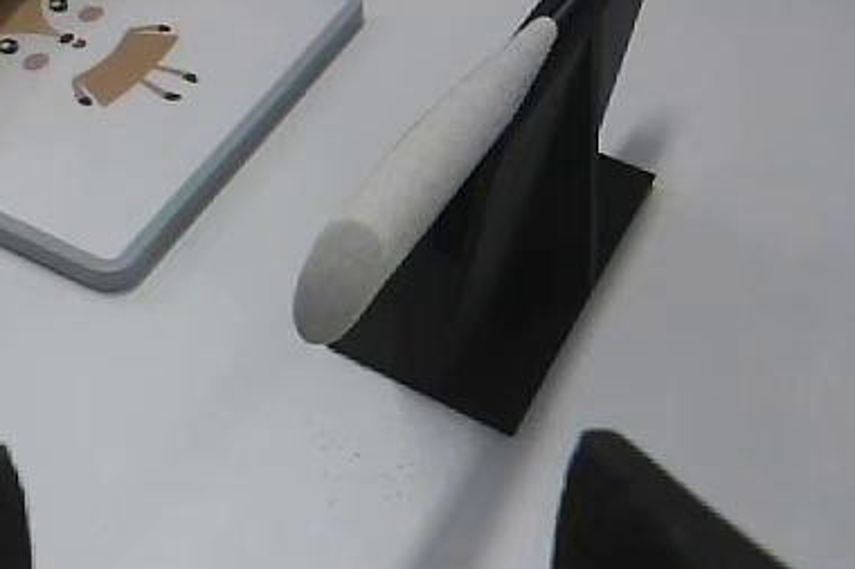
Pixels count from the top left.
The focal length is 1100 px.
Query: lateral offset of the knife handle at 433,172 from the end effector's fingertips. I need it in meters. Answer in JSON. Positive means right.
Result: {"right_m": 0.036}
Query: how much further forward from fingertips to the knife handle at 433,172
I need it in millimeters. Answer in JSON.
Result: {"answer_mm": 163}
